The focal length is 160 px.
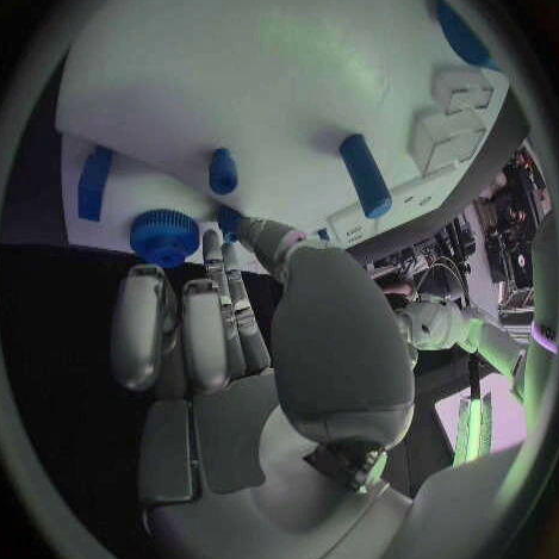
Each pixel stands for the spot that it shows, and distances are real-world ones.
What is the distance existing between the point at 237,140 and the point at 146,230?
87 millimetres

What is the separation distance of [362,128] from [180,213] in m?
0.131

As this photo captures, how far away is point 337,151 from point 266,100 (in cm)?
5.0

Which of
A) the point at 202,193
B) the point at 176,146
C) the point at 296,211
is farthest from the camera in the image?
the point at 296,211

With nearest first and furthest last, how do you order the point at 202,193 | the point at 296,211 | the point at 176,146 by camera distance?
the point at 176,146
the point at 202,193
the point at 296,211

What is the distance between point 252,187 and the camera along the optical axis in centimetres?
9.5

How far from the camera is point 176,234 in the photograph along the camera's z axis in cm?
10.8

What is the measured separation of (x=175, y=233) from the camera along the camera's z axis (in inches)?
4.20

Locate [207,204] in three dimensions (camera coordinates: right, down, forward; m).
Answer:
(-0.054, -0.045, 0.109)

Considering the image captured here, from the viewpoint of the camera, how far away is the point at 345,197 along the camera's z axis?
0.140 m

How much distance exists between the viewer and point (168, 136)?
1.83 inches

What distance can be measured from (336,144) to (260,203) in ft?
0.202

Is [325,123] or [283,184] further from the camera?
[283,184]

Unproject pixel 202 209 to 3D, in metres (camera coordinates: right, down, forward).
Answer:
(-0.060, -0.044, 0.112)

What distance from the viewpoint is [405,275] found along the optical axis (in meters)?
1.310

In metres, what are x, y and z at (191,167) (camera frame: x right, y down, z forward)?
(-0.043, -0.044, 0.064)

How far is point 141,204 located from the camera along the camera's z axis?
0.080 m

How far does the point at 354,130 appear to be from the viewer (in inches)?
2.65

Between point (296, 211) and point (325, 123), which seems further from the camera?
point (296, 211)

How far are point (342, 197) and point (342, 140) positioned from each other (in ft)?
0.235

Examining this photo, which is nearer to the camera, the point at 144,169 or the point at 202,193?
the point at 144,169

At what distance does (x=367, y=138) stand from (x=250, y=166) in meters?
0.070

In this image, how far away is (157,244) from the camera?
10.1cm
